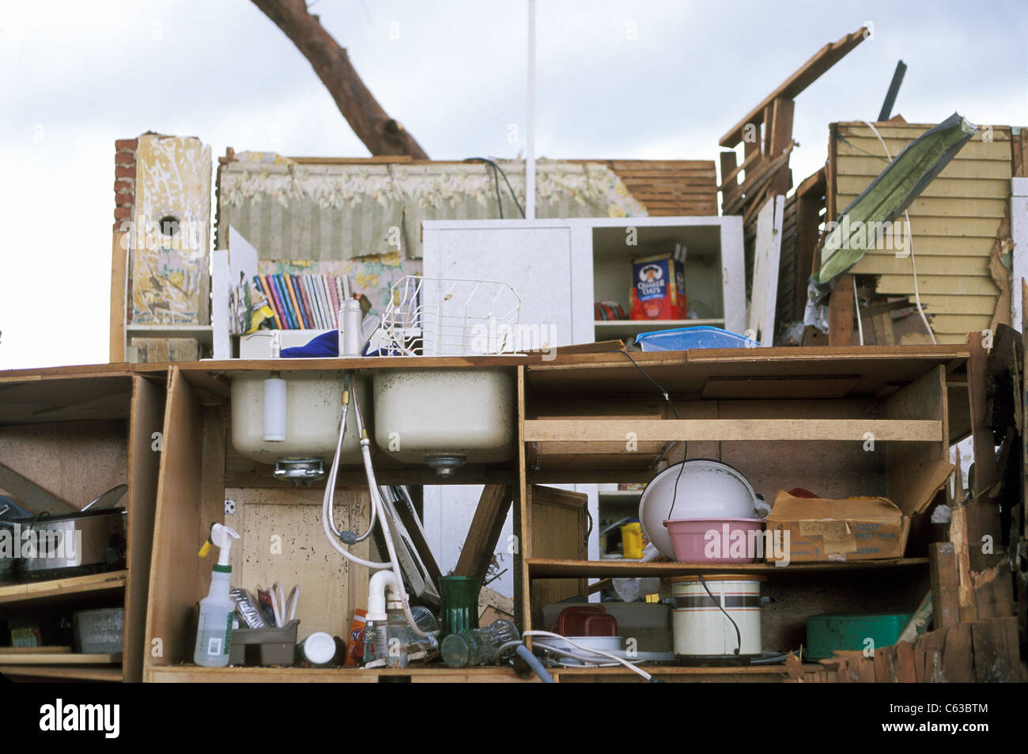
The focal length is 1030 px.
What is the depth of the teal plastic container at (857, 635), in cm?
326.4
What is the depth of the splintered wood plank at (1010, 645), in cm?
280.1
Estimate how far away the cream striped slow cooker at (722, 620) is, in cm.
309.8
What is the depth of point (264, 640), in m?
3.127
